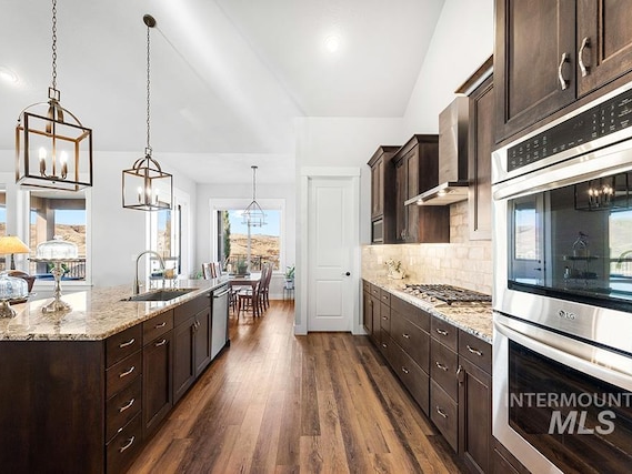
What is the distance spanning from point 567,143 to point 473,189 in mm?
1321

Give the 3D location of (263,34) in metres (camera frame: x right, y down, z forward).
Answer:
(-0.60, -2.34, 3.99)

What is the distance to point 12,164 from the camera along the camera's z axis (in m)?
6.16

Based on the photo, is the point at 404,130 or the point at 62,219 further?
the point at 62,219

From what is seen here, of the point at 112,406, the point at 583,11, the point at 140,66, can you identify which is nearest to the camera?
the point at 583,11

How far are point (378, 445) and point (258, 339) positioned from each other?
9.46 ft

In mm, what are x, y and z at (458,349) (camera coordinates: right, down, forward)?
(826, 651, 2007)

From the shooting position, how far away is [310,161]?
17.1 ft

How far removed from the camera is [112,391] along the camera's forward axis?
1.83 meters

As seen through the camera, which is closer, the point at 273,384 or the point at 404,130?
the point at 273,384

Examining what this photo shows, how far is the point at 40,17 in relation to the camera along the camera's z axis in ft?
12.7

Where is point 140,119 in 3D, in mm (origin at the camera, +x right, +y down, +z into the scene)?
(-2773, -1860, 5419)

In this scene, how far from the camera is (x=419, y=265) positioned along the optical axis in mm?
4257

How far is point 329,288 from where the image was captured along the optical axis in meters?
5.28

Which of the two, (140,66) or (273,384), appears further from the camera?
(140,66)

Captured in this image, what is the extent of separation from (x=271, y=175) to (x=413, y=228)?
508cm

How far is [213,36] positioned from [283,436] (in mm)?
4260

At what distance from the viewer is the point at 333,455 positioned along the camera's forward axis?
2.20 meters

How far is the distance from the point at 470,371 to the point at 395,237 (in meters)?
2.54

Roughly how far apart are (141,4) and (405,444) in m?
4.94

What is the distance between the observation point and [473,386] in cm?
184

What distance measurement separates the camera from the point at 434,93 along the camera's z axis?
3964 millimetres

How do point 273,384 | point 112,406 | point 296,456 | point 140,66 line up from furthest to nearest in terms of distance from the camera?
1. point 140,66
2. point 273,384
3. point 296,456
4. point 112,406
